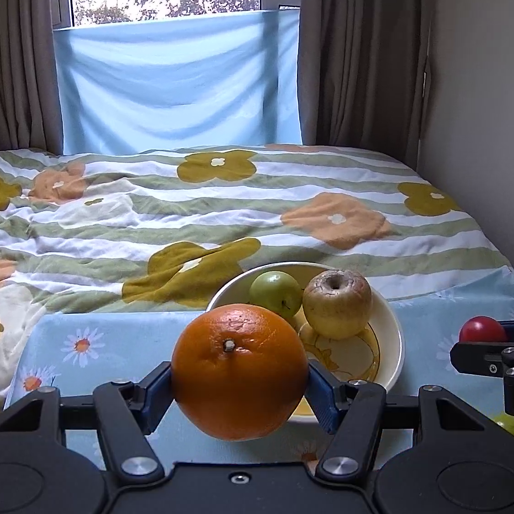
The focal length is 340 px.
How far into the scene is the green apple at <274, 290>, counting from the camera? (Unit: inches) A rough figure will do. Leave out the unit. 14
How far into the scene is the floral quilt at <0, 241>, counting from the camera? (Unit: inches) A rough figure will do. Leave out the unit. 33
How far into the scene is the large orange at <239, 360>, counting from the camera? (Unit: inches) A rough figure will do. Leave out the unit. 5
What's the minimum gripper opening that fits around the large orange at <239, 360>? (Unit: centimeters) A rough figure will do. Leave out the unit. 5
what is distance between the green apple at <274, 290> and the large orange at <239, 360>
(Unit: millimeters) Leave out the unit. 225
